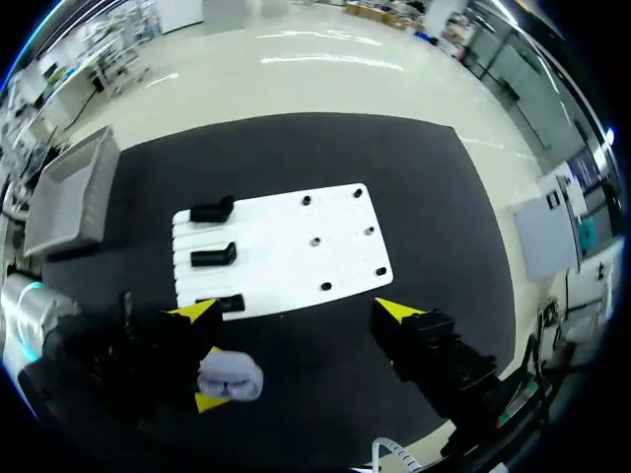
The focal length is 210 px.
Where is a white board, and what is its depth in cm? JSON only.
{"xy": [279, 271], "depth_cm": 26.1}
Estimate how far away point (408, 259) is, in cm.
29.0
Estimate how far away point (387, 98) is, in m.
0.43
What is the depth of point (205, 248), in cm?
25.9
